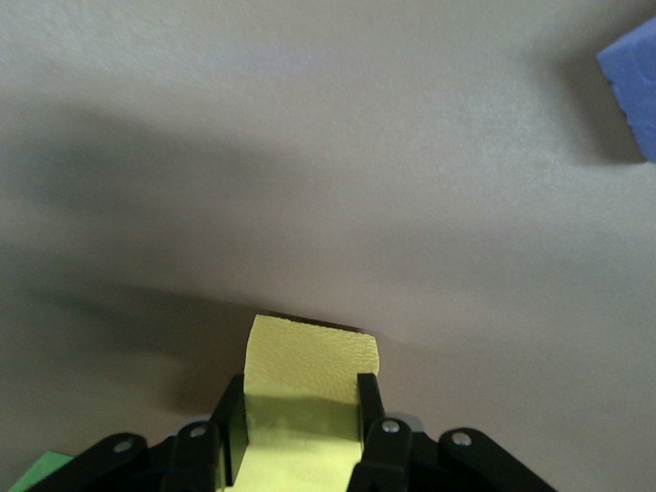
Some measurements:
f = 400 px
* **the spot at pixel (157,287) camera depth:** 20 cm.
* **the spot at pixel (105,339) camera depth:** 21 cm.
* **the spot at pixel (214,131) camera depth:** 19 cm.
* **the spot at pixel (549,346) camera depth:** 21 cm.
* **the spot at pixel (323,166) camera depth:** 19 cm.
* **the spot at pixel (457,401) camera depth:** 22 cm.
